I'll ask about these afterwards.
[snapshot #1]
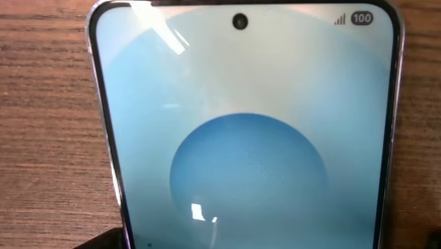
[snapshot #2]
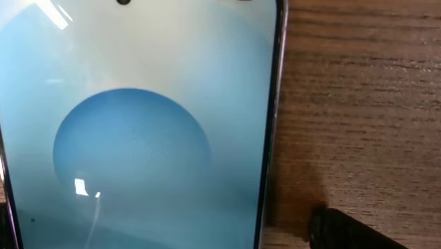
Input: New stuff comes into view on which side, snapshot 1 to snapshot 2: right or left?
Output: Right
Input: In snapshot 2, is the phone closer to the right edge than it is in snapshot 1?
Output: No
